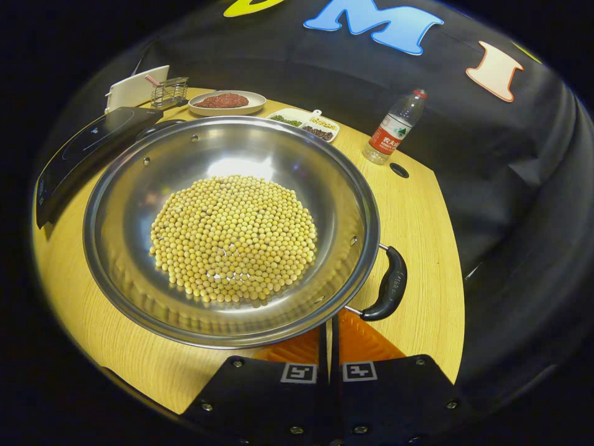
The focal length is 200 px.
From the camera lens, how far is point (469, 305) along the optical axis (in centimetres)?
40.4

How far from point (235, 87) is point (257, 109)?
273mm

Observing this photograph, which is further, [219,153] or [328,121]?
[328,121]

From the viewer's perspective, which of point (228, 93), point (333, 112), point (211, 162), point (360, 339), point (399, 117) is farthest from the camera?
point (333, 112)

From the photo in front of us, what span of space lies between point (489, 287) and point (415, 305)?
1.584 feet

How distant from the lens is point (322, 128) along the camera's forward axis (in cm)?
40.9

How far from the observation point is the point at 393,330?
16.6 cm

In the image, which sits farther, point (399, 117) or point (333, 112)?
point (333, 112)

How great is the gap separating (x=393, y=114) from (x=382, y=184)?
17.2 cm

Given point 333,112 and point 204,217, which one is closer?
point 204,217

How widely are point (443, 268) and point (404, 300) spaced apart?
113mm

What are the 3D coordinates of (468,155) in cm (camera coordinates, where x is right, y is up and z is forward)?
(48.9, 23.3, 38.4)

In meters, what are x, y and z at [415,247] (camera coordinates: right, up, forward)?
(0.177, -0.042, 0.257)

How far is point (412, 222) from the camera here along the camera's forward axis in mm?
295

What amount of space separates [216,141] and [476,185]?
686 mm

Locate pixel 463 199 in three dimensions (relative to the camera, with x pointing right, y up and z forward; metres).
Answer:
(0.530, 0.092, 0.471)

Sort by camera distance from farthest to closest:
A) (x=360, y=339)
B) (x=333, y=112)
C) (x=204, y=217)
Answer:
(x=333, y=112) → (x=204, y=217) → (x=360, y=339)

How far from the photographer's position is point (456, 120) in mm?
337

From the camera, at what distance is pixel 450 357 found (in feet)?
0.454

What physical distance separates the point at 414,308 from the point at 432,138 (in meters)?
0.515

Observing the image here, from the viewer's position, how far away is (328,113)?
499 millimetres

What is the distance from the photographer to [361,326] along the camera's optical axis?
102mm

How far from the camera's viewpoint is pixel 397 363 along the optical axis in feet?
0.176
